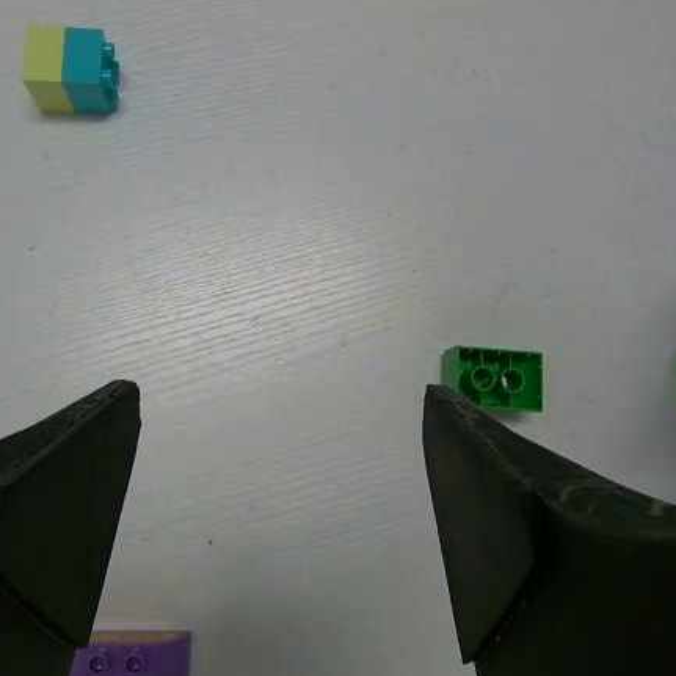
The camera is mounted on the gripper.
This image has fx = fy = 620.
Question: With a dark bar growing down from the image's top, would the pale yellow-green lego at (46, 38) stay uncovered longer than the purple lego at (121, 664)?
Answer: no

Question: In a left-right flipped copy of this picture, which side would the green brick at (497, 378) be on relative to the pale yellow-green lego at (46, 38), right or left?
Answer: left

Question: After applying np.flipud to the image, which would appear lower, the green brick at (497, 378) or the pale yellow-green lego at (46, 38)?
Answer: the pale yellow-green lego

Question: Does nudging the purple lego at (121, 664) on its right side, as the camera sees it, move it closer or farther, relative to the green brick at (497, 378)?
Answer: farther

Question: Tapping the purple lego at (121, 664) on its right edge sends it which way, toward the centre or away from the centre of the image?
Answer: away from the centre

